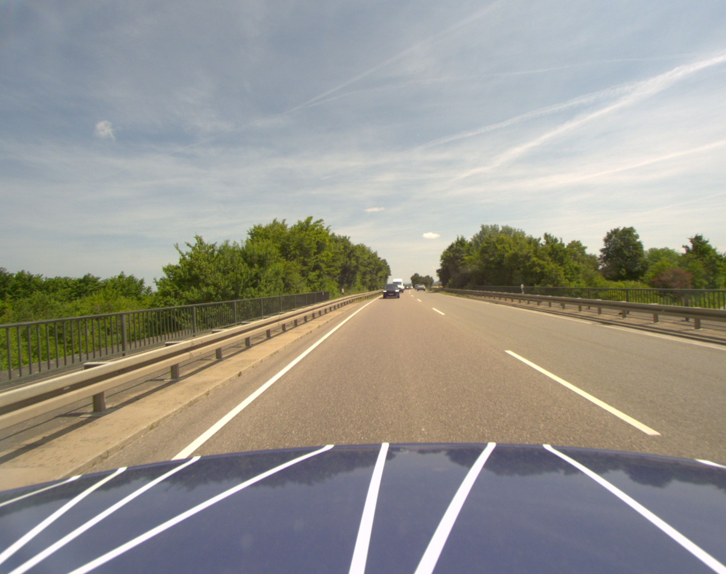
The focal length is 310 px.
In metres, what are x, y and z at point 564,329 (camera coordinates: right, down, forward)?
(6.84, 1.42, 10.18)

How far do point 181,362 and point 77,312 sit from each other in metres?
30.3

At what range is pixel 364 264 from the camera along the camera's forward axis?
168ft

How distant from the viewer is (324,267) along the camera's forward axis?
29.9 m

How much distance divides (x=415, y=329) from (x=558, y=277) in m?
22.8

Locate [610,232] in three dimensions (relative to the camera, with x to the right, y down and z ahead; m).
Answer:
(49.15, -10.80, 58.74)

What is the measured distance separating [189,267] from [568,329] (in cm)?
1963

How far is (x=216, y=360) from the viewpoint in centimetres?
666

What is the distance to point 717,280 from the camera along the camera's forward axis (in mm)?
49094

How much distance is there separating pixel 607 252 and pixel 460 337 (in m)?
67.0

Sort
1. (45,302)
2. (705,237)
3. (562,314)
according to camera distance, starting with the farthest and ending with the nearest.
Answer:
(705,237) → (45,302) → (562,314)

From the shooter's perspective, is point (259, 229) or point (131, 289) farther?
point (131, 289)

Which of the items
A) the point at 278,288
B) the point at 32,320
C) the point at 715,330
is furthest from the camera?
the point at 32,320

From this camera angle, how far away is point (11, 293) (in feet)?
93.6

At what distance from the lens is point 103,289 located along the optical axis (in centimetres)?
3170

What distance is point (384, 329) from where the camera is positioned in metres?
11.4

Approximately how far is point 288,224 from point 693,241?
68.4 metres

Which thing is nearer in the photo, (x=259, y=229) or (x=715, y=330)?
(x=715, y=330)

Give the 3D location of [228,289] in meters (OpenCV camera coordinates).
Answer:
(-7.95, 0.18, 19.46)

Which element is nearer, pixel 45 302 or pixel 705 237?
pixel 45 302

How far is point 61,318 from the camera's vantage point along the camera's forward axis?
26.8 meters

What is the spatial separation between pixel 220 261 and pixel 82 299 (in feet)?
74.9

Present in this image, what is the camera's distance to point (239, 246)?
2147 cm
